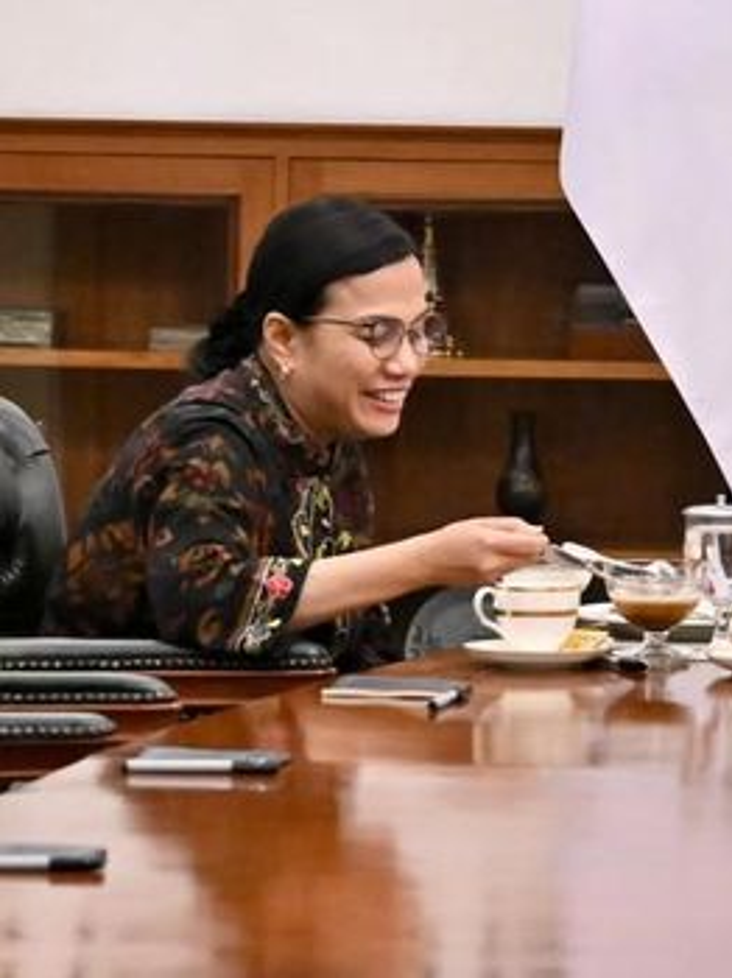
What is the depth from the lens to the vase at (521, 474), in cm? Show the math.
Edges: (521, 410), (521, 519)
Real size across the view: about 21.3 cm
Size in the image = 519 - 410 = 109 px
Focal length: about 5140 px
Depth = focal length * real size / size in the image = 5140 * 21.3 / 109 = 1004.4 cm
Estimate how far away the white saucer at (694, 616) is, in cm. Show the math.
Edges: (578, 616), (713, 613)
Real size across the view: about 13.8 cm
Size in the image = sqrt((713 - 578)^2 + (616 - 613)^2) = 135 px
Depth = focal length * real size / size in the image = 5140 * 13.8 / 135 = 525.4 cm
